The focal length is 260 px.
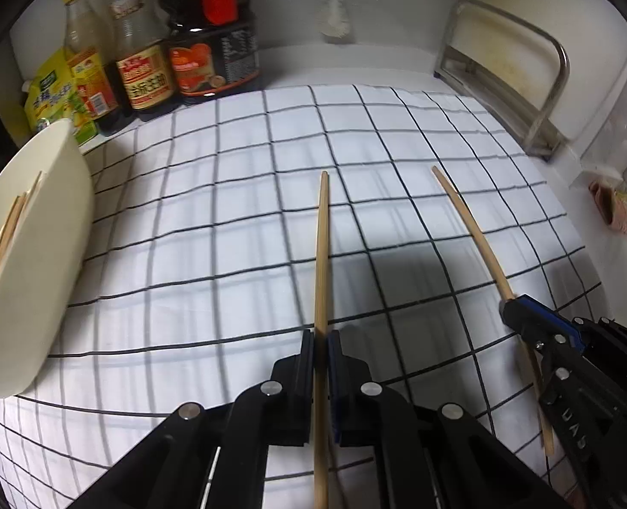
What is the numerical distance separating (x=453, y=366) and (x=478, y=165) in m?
0.18

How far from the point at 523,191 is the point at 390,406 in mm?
236

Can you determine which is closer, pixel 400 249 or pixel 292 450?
pixel 292 450

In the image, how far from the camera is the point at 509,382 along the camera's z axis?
4.49 inches

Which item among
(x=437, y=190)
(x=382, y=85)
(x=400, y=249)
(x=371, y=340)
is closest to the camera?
(x=371, y=340)

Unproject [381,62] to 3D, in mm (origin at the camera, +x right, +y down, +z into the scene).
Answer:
(100, -296, 312)

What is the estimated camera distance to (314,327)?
0.13 m

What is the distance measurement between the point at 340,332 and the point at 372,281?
3.6 centimetres

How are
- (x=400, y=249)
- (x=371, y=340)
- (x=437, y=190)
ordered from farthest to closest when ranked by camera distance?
1. (x=437, y=190)
2. (x=400, y=249)
3. (x=371, y=340)

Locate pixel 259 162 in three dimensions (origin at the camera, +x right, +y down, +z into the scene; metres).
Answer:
(-0.043, -0.074, 0.196)

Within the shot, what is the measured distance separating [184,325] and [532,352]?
222 millimetres

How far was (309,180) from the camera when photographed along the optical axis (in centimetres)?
18.6

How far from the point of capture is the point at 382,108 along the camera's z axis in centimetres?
22.6

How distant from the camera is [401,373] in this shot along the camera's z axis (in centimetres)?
12.2

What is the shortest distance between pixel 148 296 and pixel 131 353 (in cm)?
3.8

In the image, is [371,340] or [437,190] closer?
[371,340]

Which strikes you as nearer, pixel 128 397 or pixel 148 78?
pixel 128 397

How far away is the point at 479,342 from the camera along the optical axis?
0.13 m

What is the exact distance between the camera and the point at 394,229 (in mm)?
167

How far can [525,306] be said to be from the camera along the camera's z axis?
114 millimetres

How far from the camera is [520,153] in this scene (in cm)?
20.3

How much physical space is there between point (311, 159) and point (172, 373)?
0.580 feet

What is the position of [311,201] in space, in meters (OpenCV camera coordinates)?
(-0.001, -0.036, 0.176)
